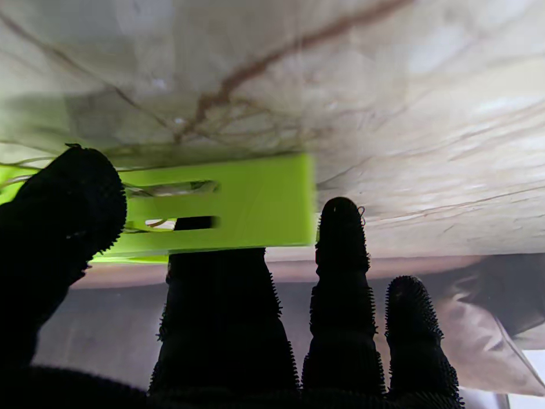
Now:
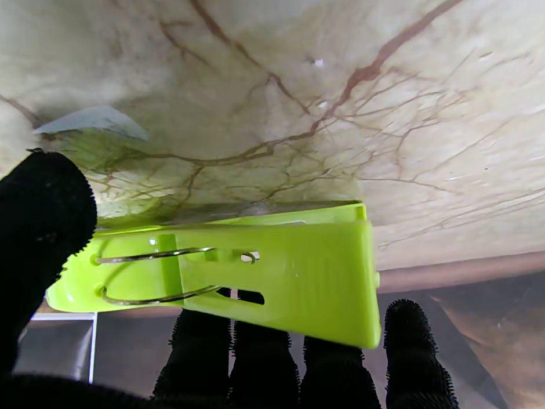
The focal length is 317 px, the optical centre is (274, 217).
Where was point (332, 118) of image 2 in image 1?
[194, 134]
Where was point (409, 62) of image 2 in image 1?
[257, 98]
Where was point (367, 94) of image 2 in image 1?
[223, 118]
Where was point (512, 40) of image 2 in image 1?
[350, 96]
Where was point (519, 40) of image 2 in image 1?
[357, 97]
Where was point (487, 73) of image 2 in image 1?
[336, 119]
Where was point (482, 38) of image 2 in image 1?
[321, 90]
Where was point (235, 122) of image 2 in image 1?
[83, 121]
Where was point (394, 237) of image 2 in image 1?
hidden
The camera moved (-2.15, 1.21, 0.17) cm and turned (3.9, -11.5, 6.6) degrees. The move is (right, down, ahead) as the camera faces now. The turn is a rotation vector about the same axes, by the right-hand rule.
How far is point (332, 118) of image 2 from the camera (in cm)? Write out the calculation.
In image 1: (194, 134)
Lens distortion: small
With the camera's turn undone = (194, 134) rotated by (-3.9, 11.5, -6.6) degrees = (252, 165)
Parallax in x = 252 - 332 = -80 px
Pixels from centre = 252 - 274 = -22 px
Depth = (focal length * move right - pixels from centre * move ahead) / parallax = (317 * (-2.15) - (-22) * 0.17) / (-80) = (-681.55 - (-3.74)) / (-80) = -677.81 / (-80) = 8.5 cm
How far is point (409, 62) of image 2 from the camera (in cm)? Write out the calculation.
In image 1: (257, 98)
Lens distortion: small
With the camera's turn undone = (257, 98) rotated by (-3.9, 11.5, -6.6) degrees = (308, 121)
Parallax in x = 308 - 409 = -101 px
Pixels from centre = 308 - 274 = 34 px
Depth = (focal length * move right - pixels from centre * move ahead) / parallax = (317 * (-2.15) - 34 * 0.17) / (-101) = (-681.55 - 5.78) / (-101) = -687.33 / (-101) = 6.8 cm
